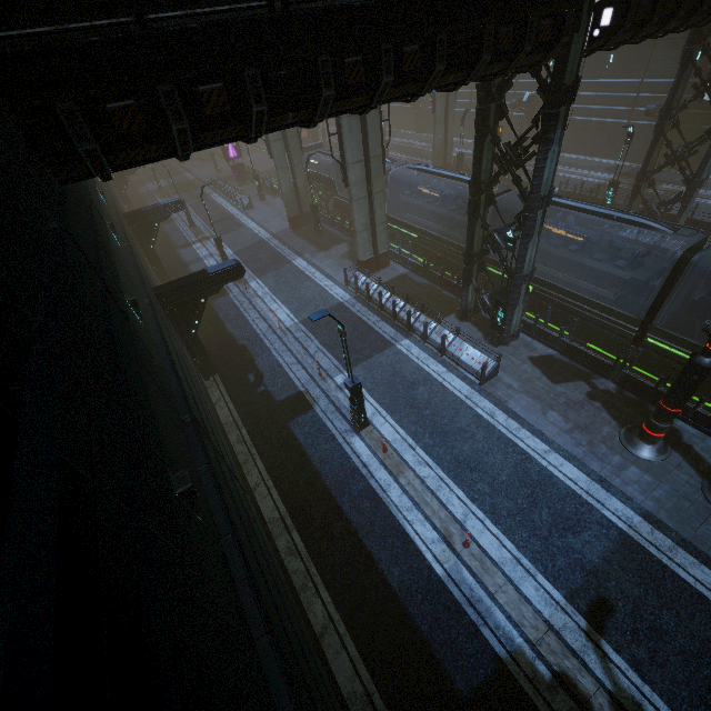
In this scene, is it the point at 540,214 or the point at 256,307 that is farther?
the point at 256,307

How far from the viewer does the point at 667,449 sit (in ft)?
38.3

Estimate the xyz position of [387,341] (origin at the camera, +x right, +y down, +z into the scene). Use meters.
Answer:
(1.57, -0.69, 17.59)

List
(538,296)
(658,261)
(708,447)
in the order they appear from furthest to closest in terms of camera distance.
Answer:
(658,261) > (538,296) > (708,447)

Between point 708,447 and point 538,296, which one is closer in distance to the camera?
point 708,447

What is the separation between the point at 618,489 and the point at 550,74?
12.8 metres

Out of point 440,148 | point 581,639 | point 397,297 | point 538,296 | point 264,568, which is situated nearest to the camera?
point 264,568

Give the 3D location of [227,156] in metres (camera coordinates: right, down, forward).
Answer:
(-14.18, -22.03, 39.28)

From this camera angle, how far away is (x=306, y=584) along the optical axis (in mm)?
10133

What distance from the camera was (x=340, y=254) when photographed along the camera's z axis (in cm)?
2523

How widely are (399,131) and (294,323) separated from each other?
46658mm

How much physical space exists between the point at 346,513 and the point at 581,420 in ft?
29.9

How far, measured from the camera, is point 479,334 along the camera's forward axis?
56.1ft

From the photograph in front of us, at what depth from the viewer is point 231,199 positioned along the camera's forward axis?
123 feet

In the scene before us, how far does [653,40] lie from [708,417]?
3212cm

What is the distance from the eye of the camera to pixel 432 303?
1947cm

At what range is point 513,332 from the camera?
53.0 ft

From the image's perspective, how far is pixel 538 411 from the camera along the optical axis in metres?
13.5

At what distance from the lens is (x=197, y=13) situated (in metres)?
4.93

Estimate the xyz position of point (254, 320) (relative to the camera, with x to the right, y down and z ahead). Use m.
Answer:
(-5.78, -2.01, 20.42)

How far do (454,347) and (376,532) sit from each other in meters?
8.60

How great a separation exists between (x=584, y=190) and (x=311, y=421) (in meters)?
29.0

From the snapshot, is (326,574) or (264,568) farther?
(326,574)
